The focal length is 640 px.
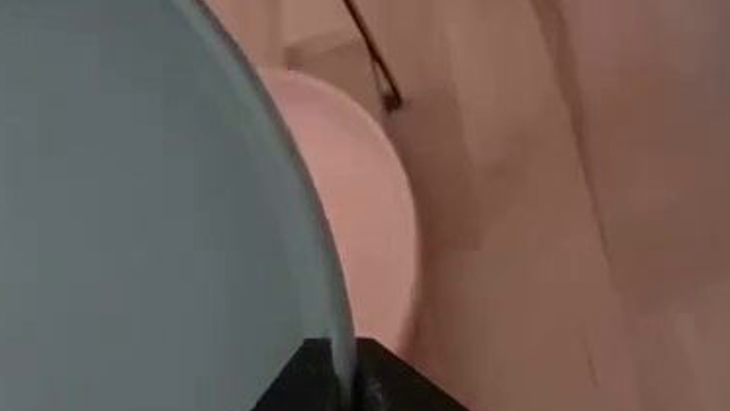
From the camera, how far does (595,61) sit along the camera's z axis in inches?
12.26

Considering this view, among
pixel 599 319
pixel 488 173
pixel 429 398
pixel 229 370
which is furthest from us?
pixel 488 173

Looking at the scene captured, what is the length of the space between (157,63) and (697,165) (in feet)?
0.763

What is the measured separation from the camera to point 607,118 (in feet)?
0.970

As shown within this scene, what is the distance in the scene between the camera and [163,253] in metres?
0.119

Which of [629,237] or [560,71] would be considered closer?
[629,237]

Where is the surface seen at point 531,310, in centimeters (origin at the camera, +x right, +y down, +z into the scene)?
(6.7, 4.3, 26.5)

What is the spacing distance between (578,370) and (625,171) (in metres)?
0.088

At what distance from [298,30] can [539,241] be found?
0.204m

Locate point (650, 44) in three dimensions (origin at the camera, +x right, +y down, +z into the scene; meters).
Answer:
(0.126, -0.071, 0.306)

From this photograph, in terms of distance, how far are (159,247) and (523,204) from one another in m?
0.202

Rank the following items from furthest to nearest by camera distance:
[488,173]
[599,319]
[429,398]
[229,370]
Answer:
[488,173], [599,319], [229,370], [429,398]

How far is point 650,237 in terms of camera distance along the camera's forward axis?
264 mm

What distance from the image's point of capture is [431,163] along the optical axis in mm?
316

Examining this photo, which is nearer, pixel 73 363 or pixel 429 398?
pixel 429 398

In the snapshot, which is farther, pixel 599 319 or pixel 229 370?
pixel 599 319

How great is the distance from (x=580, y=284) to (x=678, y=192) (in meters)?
0.053

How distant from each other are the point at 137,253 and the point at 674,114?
0.801 feet

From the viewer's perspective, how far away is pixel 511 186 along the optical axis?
29.5 centimetres

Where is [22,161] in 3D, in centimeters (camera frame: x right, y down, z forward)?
(-7.2, -0.9, 12.7)

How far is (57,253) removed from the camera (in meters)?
0.127

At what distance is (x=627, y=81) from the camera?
301 millimetres

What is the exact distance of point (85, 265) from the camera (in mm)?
126
